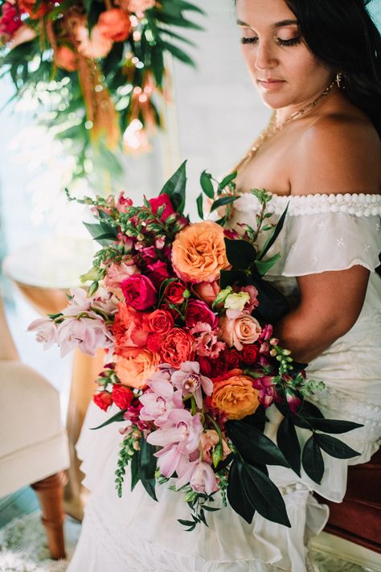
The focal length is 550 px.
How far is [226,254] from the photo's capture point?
1027mm

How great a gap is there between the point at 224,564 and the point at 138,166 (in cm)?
211

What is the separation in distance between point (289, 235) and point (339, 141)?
0.22 metres

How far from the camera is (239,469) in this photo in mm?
1047

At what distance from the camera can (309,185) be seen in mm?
1154

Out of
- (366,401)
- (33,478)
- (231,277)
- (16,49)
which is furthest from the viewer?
(16,49)

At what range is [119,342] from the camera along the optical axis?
1.08m

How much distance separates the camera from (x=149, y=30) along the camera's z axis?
1.95m

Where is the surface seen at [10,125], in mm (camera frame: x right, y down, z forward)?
(-975, -869, 2982)

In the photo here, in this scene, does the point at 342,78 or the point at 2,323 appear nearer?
the point at 342,78

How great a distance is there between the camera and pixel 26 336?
3.13m

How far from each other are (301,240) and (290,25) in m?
0.44

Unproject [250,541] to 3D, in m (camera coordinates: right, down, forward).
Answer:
(0.13, 0.56, 1.21)

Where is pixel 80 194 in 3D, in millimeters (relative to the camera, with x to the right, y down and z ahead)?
(-502, -419, 2525)

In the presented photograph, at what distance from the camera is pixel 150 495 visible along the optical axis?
1.13 meters

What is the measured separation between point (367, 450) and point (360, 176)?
2.01 ft

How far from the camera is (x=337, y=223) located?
43.7 inches

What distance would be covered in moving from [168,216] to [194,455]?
1.51ft

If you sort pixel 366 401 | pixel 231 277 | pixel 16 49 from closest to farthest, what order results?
pixel 231 277, pixel 366 401, pixel 16 49

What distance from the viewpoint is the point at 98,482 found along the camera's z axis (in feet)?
4.25

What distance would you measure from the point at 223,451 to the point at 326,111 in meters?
0.77

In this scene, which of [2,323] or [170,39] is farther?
[170,39]

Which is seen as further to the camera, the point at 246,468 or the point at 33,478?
the point at 33,478
